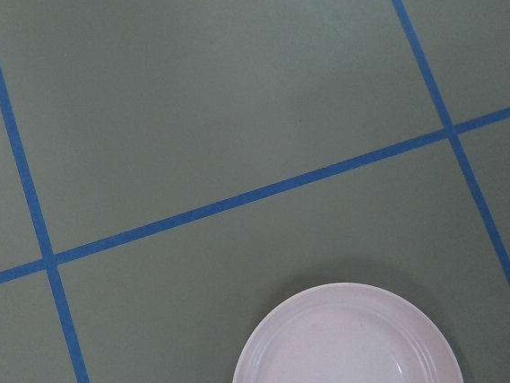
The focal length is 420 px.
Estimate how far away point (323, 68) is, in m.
0.415
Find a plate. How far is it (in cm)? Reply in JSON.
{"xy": [345, 354], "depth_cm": 37.4}
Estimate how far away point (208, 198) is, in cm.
39.2
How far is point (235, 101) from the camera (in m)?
0.406
